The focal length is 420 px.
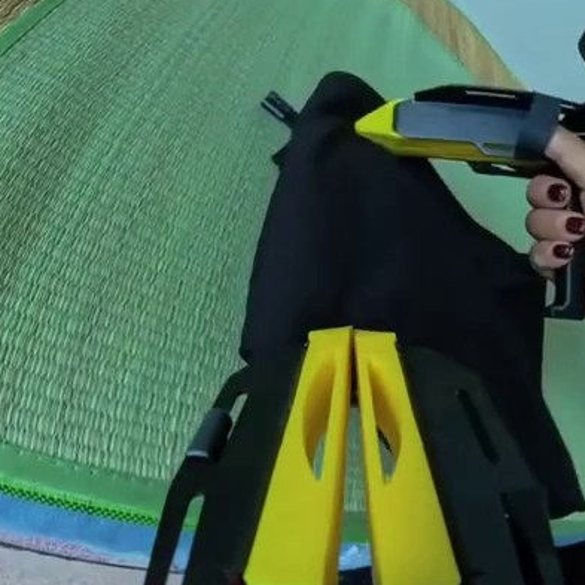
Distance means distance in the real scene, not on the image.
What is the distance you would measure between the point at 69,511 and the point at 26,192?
0.21 m

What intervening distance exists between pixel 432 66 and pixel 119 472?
0.88m

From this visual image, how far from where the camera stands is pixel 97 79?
12.97 inches

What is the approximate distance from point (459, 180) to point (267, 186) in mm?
397

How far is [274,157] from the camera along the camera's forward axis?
1.243 feet

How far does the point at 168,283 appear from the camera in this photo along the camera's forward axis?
30.9 centimetres

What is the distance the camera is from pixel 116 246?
294 millimetres

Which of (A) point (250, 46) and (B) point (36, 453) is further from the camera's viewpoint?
(A) point (250, 46)

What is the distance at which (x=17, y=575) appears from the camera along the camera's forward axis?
65.6 centimetres

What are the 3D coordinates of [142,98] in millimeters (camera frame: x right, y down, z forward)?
(-138, -175, 352)

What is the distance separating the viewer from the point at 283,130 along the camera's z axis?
448 mm

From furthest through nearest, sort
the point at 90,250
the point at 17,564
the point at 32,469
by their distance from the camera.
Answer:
1. the point at 17,564
2. the point at 90,250
3. the point at 32,469

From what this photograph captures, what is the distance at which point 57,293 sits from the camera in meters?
0.26

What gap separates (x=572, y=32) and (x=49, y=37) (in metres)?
1.40

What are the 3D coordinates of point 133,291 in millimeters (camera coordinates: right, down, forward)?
(-113, -3, 290)

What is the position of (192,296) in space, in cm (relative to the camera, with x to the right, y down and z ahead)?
(-7.6, 0.2, 31.7)

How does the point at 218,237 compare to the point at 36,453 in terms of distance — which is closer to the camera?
the point at 36,453

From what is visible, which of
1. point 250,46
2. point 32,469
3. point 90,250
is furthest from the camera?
point 250,46

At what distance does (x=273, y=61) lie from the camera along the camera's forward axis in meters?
0.48

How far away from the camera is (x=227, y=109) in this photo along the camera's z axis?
0.41 m

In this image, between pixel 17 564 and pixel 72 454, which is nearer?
pixel 72 454

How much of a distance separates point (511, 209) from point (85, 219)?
771mm

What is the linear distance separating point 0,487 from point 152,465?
98mm
